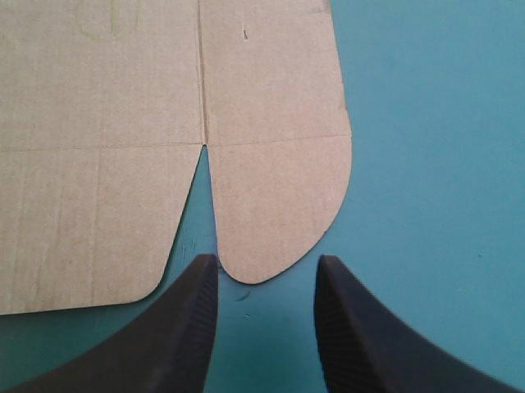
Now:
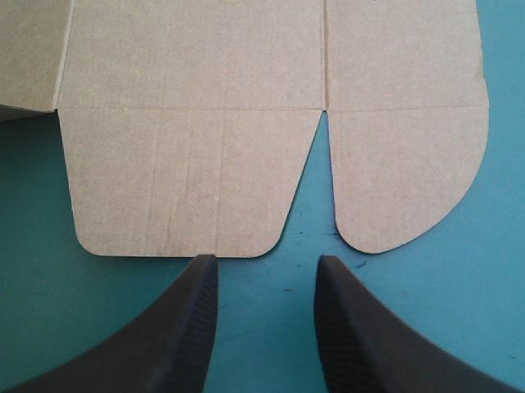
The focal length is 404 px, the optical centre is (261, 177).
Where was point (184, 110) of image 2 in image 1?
[55, 150]
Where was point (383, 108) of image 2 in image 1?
[259, 141]
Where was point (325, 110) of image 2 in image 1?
[205, 145]
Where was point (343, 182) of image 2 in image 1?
[224, 215]
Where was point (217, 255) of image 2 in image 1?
[94, 304]
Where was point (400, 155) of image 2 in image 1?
[276, 184]
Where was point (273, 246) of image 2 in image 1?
[155, 287]
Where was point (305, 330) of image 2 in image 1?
hidden
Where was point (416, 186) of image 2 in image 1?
[291, 213]
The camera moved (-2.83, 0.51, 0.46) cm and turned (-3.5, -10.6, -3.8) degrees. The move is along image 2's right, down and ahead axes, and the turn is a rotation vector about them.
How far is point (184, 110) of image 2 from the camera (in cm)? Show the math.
Match in image 1: (55, 150)
Lens distortion: small
Without the rotation = (55, 150) rotated by (3.5, 10.6, 3.8) degrees = (144, 117)
Disparity in x = 144 - 184 = -40 px
Pixels from centre = 144 - 261 = -117 px
Depth = (focal length * move right - pixels from centre * move ahead) / disparity = (404 * (-2.83) - (-117) * 0.46) / (-40) = (-1143.32 - (-53.82)) / (-40) = -1089.5 / (-40) = 27.2 cm
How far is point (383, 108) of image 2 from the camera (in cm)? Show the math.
Match in image 1: (259, 141)
Lens distortion: small
Without the rotation = (259, 141) rotated by (3.5, 10.6, 3.8) degrees = (338, 118)
Disparity in x = 338 - 383 = -45 px
Pixels from centre = 338 - 261 = 77 px
Depth = (focal length * move right - pixels from centre * move ahead) / disparity = (404 * (-2.83) - 77 * 0.46) / (-45) = (-1143.32 - 35.42) / (-45) = -1178.74 / (-45) = 26.2 cm
